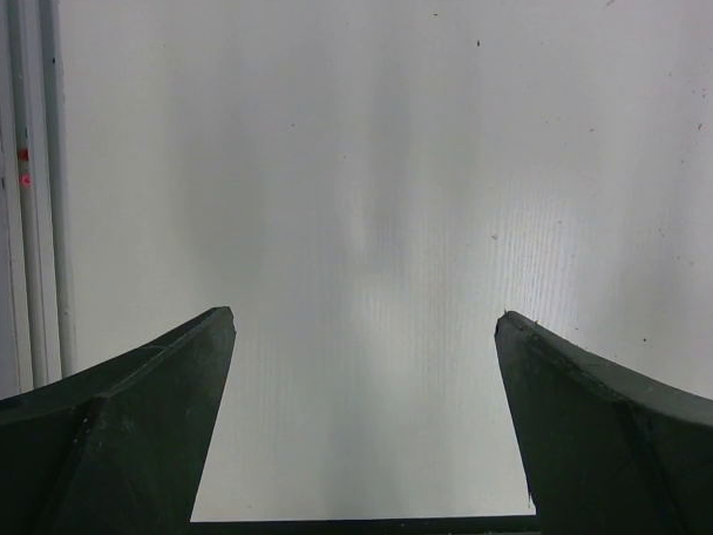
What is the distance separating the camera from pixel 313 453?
13.35 inches

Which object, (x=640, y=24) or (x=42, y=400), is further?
(x=640, y=24)

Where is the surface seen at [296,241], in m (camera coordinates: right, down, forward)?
(-0.042, -0.018, 0.317)

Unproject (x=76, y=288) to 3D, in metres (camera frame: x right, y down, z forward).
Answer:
(-0.192, 0.014, 0.313)

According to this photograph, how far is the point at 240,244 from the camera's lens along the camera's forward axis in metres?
0.32

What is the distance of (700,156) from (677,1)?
108 millimetres

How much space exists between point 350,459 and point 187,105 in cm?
27.5

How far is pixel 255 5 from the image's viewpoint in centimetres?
29.5

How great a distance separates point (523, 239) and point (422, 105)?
11.9 cm

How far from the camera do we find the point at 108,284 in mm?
314

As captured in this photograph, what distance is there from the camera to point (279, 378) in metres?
0.33

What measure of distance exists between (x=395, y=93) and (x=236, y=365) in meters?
0.22

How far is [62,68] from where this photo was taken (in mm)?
294

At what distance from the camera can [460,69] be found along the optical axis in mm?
308

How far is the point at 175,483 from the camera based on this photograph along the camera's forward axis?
0.351 ft

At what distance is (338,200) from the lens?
1.034ft

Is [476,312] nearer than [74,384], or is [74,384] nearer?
[74,384]

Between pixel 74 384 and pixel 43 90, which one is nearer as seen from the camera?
pixel 74 384

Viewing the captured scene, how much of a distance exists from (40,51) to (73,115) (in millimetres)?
44

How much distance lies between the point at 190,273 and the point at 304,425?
0.446 feet

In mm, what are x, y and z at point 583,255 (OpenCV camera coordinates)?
(166, -9, 331)
